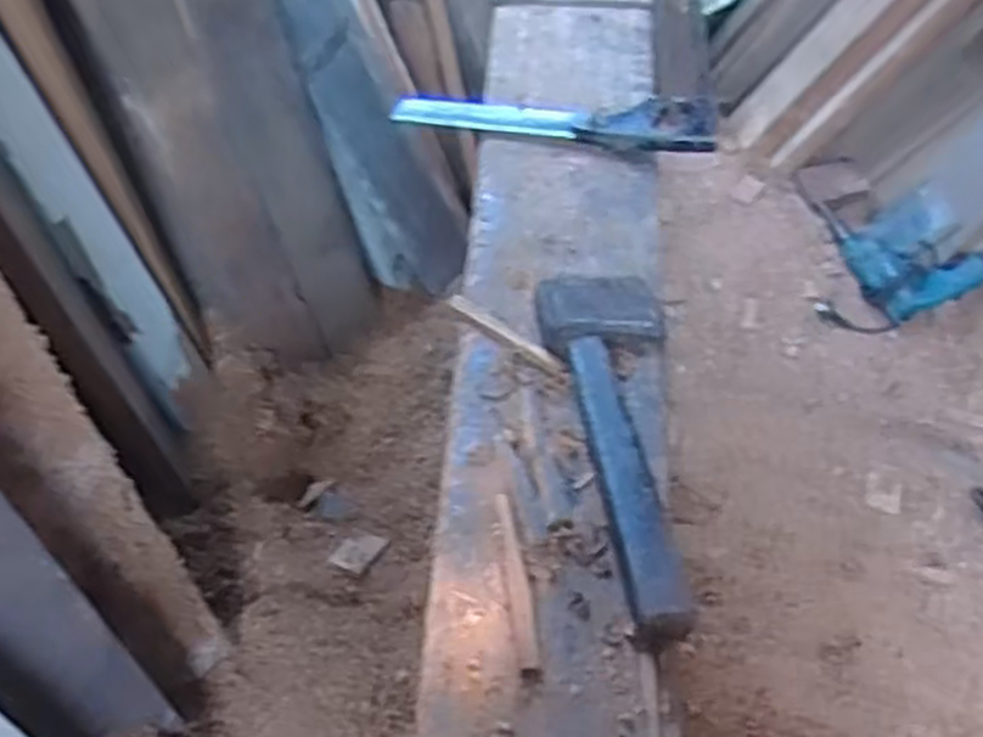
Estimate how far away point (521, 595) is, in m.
0.705
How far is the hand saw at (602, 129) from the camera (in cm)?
104.7
